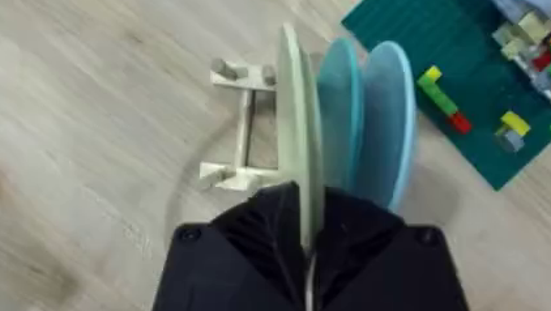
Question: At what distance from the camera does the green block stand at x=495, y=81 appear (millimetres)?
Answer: about 319 mm

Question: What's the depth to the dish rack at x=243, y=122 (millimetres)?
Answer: about 323 mm

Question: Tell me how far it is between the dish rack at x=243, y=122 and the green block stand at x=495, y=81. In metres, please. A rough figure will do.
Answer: about 0.17 m

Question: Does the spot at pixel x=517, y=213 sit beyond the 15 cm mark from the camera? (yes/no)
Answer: yes

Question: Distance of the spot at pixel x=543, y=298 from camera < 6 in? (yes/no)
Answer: no

